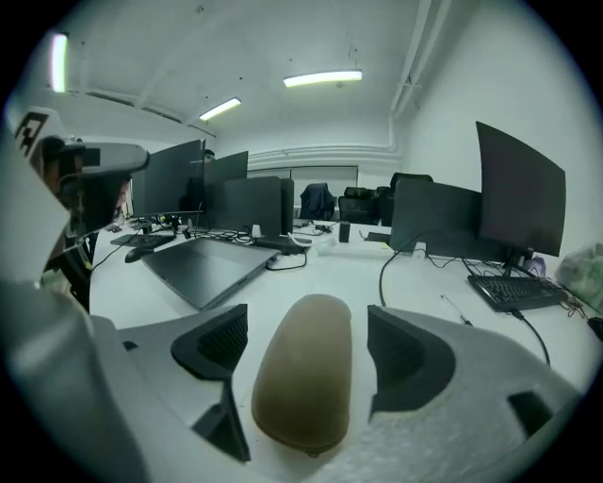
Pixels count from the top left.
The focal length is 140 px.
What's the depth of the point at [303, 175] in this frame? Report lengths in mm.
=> Around 3679 millimeters.
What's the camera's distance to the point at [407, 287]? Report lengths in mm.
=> 260 millimeters.
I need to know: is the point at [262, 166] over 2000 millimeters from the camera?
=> Yes
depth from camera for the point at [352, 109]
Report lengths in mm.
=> Approximately 2484 millimeters.
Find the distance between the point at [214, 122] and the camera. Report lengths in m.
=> It's 3.583 meters away.
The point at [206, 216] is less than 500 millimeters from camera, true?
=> No
